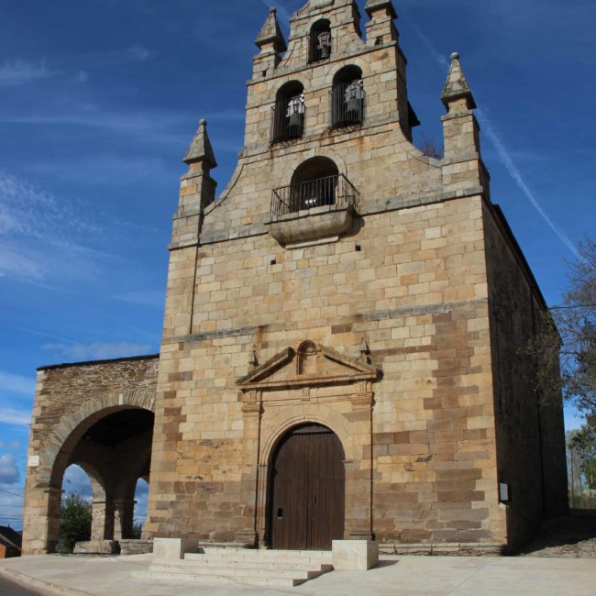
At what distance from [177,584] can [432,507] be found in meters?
4.43

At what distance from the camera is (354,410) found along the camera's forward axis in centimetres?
1295

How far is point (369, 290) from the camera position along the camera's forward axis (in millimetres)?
13719

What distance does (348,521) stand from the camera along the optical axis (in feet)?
40.5

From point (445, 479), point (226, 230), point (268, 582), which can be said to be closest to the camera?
point (268, 582)

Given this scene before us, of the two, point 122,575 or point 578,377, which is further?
point 578,377

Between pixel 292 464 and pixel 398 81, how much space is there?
8473 millimetres

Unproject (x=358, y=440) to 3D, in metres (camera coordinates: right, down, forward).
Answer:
(1.10, 2.57, 12.72)

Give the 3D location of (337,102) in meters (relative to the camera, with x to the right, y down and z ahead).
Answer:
(0.90, -4.43, 15.97)

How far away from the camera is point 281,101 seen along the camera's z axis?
16.8 metres

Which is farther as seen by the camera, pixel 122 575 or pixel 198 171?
pixel 198 171

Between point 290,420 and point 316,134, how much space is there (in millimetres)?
6423

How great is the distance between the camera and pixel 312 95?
16203 mm

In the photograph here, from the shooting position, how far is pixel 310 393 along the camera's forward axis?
530 inches

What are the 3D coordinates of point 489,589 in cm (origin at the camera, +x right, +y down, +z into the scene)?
(229, 348, 844)

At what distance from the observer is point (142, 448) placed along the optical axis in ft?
72.3

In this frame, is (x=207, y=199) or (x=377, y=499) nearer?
(x=377, y=499)

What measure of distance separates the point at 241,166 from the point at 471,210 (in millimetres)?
5680

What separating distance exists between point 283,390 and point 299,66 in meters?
7.84

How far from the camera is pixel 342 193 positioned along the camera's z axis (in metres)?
14.7

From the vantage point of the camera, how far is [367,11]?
16.3m

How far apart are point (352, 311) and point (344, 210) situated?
206 centimetres

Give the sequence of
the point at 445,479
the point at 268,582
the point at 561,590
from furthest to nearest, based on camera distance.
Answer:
the point at 445,479 → the point at 268,582 → the point at 561,590
